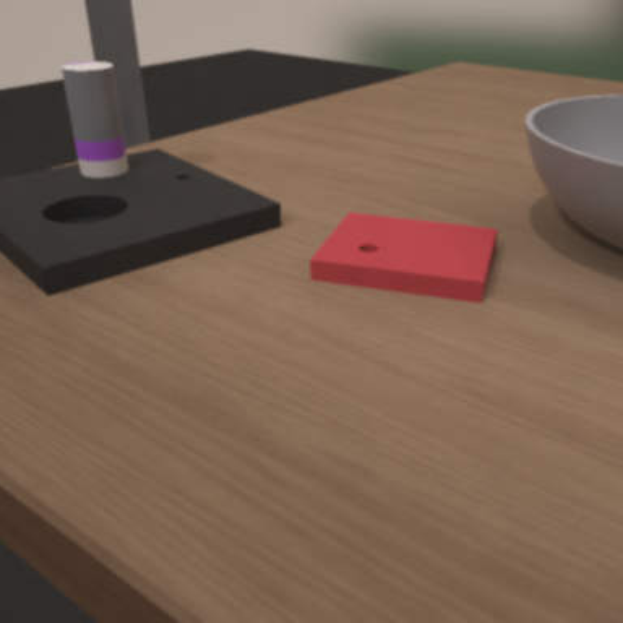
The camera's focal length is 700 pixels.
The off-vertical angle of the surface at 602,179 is 13 deg.
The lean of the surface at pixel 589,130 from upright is 24 deg.
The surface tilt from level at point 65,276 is 90 deg.
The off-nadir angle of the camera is 61 deg.
